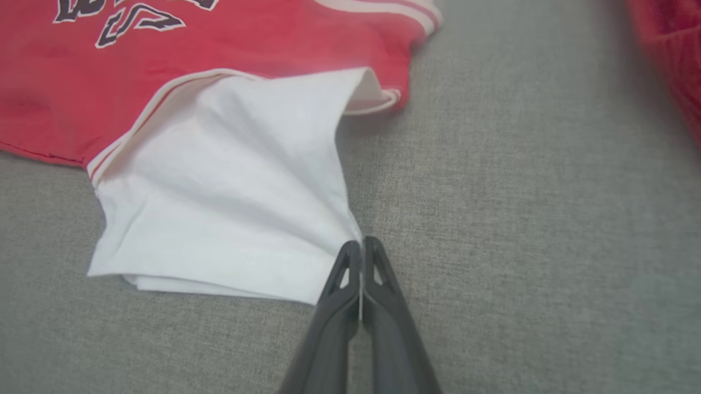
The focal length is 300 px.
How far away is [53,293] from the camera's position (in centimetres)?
13.6

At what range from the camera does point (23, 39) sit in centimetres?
20.9

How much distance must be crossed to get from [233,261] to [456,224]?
8.5 cm

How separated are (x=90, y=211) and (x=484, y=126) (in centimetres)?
19.0

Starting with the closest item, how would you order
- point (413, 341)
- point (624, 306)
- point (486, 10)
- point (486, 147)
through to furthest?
1. point (413, 341)
2. point (624, 306)
3. point (486, 147)
4. point (486, 10)

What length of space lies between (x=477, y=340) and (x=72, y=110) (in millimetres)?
223

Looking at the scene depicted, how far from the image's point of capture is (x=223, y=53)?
6.16 inches

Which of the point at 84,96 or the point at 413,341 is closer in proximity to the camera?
the point at 413,341

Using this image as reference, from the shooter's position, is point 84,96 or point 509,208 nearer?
point 509,208

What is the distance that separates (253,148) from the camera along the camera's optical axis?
0.369ft

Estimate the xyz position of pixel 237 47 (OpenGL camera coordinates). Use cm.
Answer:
(-5.9, 7.8, -15.7)

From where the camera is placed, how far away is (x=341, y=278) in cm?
8.0

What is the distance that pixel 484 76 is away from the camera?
0.433ft

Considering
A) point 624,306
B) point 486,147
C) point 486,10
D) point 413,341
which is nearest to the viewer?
point 413,341

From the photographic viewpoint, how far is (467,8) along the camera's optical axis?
153 mm

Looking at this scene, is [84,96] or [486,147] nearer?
[486,147]

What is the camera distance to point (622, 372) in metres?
0.087

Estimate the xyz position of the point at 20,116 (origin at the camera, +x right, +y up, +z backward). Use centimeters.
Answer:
(-20.1, 4.9, -17.7)

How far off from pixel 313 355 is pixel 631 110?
14.6 centimetres

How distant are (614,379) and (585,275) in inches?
1.24

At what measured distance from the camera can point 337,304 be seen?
70 mm

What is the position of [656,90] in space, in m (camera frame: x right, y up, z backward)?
(0.123, 0.043, -0.114)

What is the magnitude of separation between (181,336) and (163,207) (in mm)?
52
